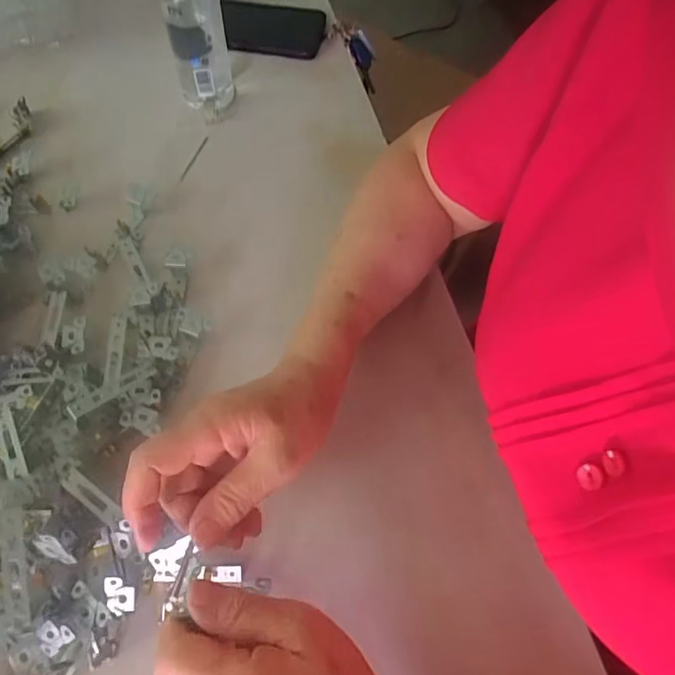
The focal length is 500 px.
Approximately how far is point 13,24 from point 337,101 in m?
0.369

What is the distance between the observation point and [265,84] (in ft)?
1.804

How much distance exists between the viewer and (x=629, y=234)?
24.3 centimetres

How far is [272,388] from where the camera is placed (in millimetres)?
313

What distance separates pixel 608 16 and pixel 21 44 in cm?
59.1

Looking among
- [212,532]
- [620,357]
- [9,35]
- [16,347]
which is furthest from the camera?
[9,35]

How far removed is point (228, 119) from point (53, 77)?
242 mm

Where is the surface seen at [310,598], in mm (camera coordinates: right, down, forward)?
(-21, 178, 360)

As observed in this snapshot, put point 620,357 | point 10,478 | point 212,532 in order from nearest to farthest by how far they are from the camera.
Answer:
point 620,357
point 212,532
point 10,478

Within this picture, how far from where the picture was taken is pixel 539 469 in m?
0.281

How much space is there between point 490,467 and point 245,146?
38.1 cm

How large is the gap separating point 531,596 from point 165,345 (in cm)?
31.8

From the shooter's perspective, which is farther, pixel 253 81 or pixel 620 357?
pixel 253 81

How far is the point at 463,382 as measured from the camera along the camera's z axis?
0.424 meters

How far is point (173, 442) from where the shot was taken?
0.280 m

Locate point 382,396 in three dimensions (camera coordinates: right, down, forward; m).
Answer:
(0.034, 0.046, 0.416)

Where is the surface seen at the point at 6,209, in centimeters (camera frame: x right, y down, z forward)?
(-31.9, -12.3, 44.2)

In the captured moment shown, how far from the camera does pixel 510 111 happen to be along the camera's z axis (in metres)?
0.313

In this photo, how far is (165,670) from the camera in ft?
0.828

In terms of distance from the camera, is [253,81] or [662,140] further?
[253,81]

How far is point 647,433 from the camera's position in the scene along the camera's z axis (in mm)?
244

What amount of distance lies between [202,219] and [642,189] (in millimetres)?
365

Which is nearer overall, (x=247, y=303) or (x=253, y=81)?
(x=247, y=303)
